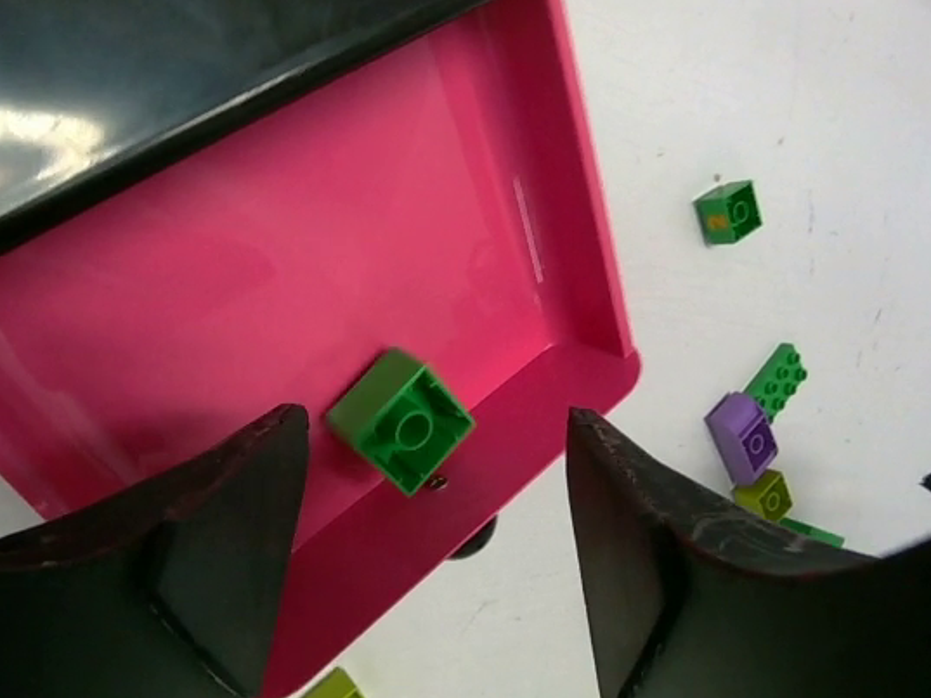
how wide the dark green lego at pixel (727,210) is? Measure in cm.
~3.9 centimeters

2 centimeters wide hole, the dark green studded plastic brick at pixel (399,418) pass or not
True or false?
false

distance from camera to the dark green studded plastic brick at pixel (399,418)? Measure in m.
~0.205 meters

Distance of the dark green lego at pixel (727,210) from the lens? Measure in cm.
~43.1 centimeters

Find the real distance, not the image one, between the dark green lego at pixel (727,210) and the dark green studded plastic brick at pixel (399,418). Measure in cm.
~31.3 centimeters

